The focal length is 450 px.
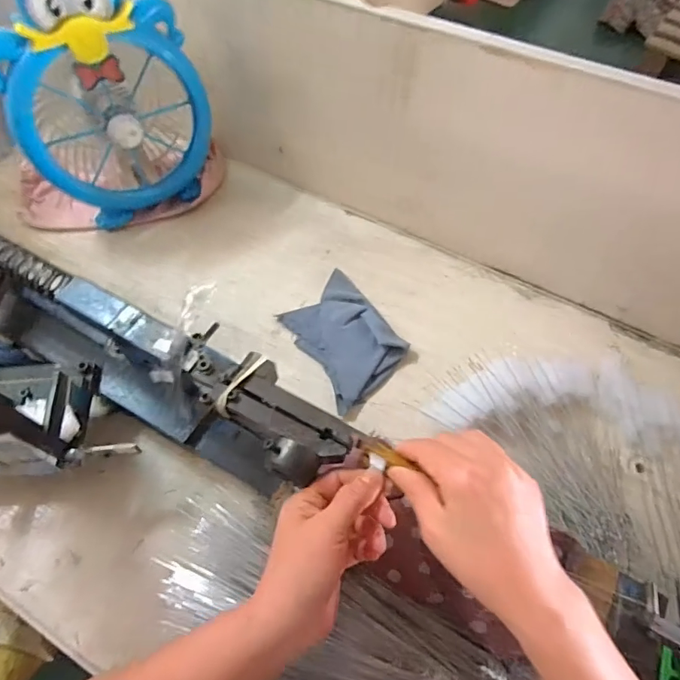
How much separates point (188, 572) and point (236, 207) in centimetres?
49.7

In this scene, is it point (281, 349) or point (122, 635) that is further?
point (281, 349)

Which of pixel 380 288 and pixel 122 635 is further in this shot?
pixel 380 288

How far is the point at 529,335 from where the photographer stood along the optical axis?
573 millimetres

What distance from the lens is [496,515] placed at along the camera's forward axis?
262 mm

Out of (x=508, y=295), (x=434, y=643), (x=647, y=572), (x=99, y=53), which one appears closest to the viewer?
(x=434, y=643)

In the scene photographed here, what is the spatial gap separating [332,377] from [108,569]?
0.30m

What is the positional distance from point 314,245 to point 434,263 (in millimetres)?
173

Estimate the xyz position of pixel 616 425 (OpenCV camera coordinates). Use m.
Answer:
(0.315, 0.097, 0.515)

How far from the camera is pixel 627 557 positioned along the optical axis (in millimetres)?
451

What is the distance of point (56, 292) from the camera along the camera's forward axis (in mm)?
411

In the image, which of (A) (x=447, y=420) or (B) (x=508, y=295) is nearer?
(A) (x=447, y=420)

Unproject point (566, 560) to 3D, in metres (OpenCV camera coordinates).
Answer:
(0.198, 0.192, 0.394)

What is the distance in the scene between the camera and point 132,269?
63.4cm

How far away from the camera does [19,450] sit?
38.1 centimetres

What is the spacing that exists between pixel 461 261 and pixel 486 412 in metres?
0.24

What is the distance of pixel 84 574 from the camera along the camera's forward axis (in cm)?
44.2

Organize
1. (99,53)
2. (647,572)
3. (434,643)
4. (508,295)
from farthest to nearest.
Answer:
(508,295) → (99,53) → (647,572) → (434,643)

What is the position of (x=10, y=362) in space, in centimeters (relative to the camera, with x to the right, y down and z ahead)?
(-39.9, 2.7, 55.4)

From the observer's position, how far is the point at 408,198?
62.1 cm

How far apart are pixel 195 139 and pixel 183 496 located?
0.48m

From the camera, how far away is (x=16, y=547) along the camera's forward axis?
0.46m

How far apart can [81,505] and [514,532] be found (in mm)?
428
